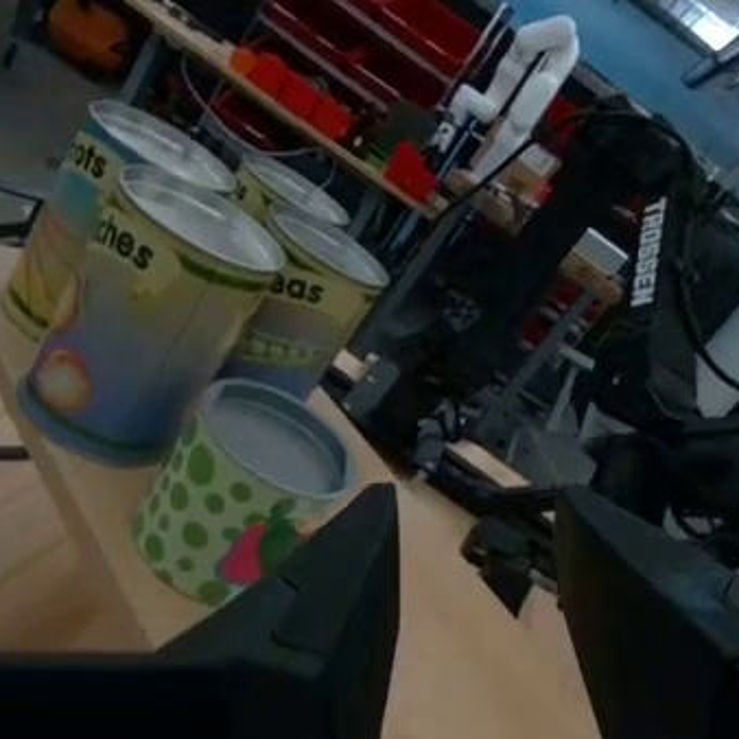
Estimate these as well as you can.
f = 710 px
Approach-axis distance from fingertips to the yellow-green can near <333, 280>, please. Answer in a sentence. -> Measured along the approach axis, the fingertips are short of the yellow-green can near <333, 280> by 22.4cm.
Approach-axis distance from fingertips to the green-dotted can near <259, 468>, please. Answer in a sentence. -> Measured along the approach axis, the fingertips are short of the green-dotted can near <259, 468> by 12.0cm.
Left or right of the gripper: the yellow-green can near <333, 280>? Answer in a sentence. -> With the gripper as reference, the yellow-green can near <333, 280> sits to the left.
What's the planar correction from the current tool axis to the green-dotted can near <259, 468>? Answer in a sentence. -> The alignment correction needed for the green-dotted can near <259, 468> in the gripper's own frame is 6.6cm to the left and 4.8cm down.
